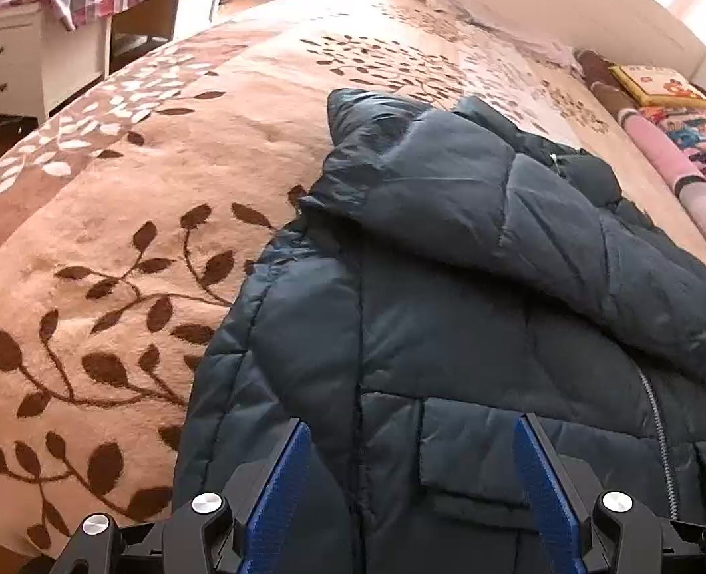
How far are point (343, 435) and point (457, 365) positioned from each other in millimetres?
66

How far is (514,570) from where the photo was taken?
0.141 m

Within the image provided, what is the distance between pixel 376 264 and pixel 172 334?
0.120 meters

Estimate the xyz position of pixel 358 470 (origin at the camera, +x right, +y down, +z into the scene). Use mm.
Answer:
(1, 77, 160)

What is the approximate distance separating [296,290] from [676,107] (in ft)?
4.839

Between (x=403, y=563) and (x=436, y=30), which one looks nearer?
(x=403, y=563)

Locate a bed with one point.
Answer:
(106,246)

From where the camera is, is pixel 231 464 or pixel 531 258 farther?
pixel 531 258

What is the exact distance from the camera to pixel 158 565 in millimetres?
61

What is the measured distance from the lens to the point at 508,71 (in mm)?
866

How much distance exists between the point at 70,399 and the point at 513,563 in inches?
8.94

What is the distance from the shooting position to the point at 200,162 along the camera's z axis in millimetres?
309

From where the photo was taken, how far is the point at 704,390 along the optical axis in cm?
23.5

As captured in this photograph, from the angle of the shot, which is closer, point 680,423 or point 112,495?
point 112,495

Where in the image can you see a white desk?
(19,53)

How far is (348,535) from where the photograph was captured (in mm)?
142

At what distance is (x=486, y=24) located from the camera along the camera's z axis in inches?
50.93

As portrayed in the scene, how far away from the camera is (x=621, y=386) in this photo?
0.204m

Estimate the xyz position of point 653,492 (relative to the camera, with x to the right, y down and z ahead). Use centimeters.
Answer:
(16.7, 11.5, 16.1)
